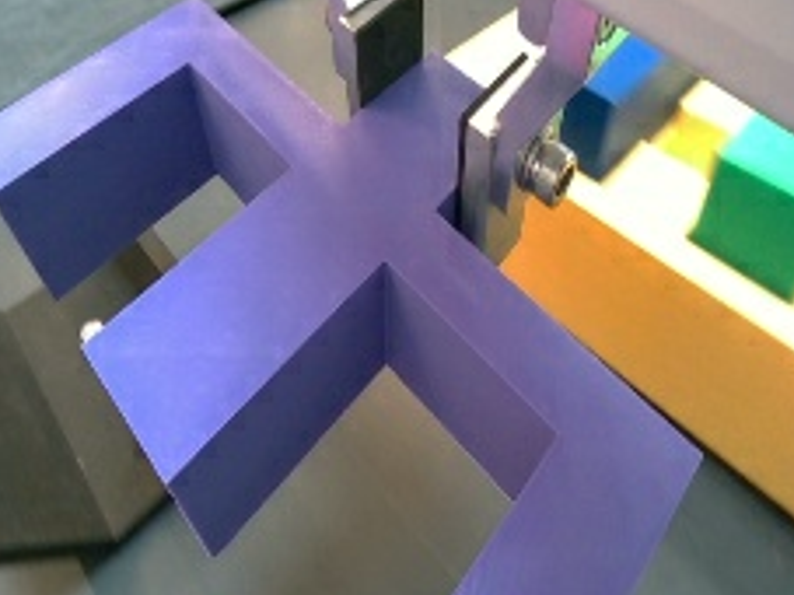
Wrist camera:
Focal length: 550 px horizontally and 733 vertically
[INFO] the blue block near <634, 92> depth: 20.4 centimeters.
